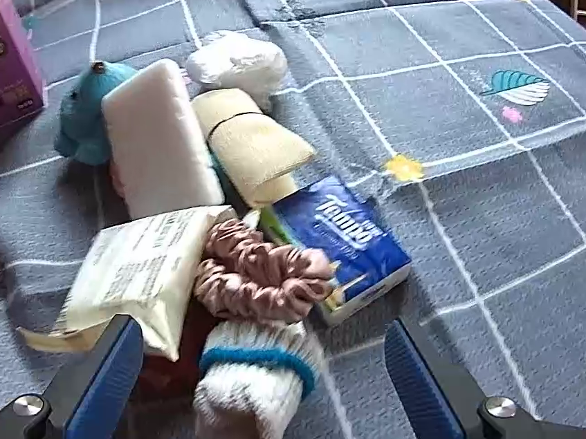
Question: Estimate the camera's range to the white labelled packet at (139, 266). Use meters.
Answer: 0.188m

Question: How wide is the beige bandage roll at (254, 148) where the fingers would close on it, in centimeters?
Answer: 4.4cm

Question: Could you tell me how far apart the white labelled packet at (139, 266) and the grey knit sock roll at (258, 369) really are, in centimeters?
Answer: 7.2cm

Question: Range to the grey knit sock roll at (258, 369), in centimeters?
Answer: 15.8cm

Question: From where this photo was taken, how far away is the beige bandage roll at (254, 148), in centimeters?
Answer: 24.6cm

